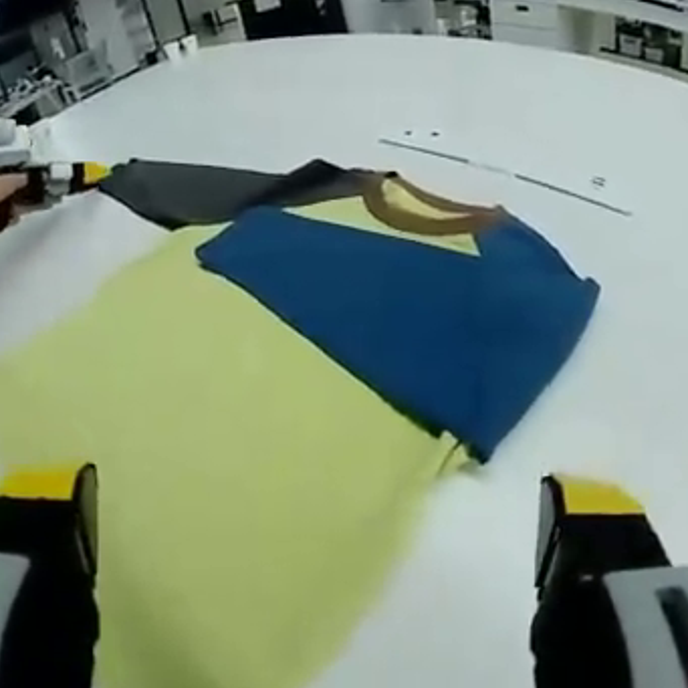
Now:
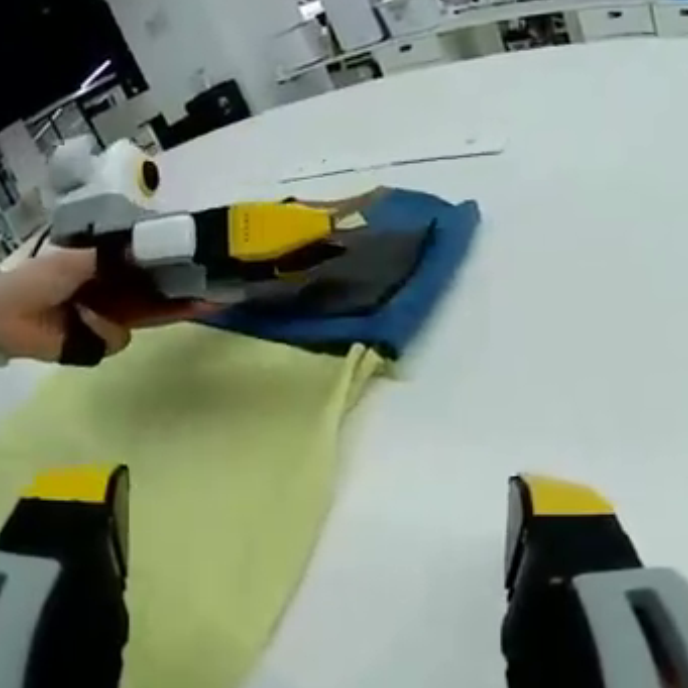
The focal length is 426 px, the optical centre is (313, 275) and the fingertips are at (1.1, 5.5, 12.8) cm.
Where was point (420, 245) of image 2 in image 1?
[535, 317]
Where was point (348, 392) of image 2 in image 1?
[427, 481]
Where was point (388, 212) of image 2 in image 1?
[504, 250]
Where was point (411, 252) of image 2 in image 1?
[525, 324]
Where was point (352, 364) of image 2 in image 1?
[442, 455]
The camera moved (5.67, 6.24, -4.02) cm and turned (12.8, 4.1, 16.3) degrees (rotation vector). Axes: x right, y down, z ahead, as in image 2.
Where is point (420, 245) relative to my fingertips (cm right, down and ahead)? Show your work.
In image 1: (535, 317)
Lens distortion: large, but it has little effect on this depth
Corrected for the turn = (535, 317) rotated by (-12.8, -4.1, -16.3) degrees = (520, 351)
Shift in y = 351 - 245 = 106 px
Pixels from centre = 351 - 275 = 76 px
Depth = (focal length * move down - pixels from centre * move ahead) / shift = (426 * 6.24 - 76 * (-4.02)) / 106 = (2658.24 - (-305.52)) / 106 = 2963.76 / 106 = 28.0 cm
Right of the camera: about 7.2 cm
Down from the camera: about -2.1 cm
Offset = (right, down, depth) - fingertips = (7.2, -2.1, 28.0) - (1.1, 5.5, 12.8) = (6.1, -7.6, 15.2) cm
Between the fingers? no
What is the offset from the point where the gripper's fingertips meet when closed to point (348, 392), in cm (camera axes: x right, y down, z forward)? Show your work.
In image 1: (427, 481)
Lens distortion: too large to triangulate
Estimated depth: about 20.5 cm
Right of the camera: about 1.7 cm
Down from the camera: about 5.8 cm
Offset = (right, down, depth) - fingertips = (1.7, 5.8, 20.5) - (1.1, 5.5, 12.8) = (0.6, 0.3, 7.7) cm
Between the fingers? no
